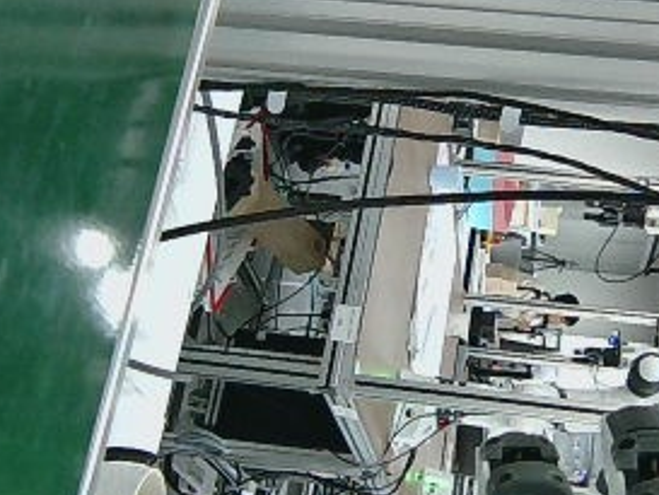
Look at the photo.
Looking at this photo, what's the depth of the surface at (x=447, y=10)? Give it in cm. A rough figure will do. ~49 centimetres
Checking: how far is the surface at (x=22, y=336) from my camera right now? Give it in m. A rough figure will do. ~0.24 metres
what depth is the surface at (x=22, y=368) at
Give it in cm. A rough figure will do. ~24 centimetres
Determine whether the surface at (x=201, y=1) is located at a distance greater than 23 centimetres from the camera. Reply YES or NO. YES
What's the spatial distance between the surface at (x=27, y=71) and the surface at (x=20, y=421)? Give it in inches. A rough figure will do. ~3 inches
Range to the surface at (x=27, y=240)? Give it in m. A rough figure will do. ~0.24 metres
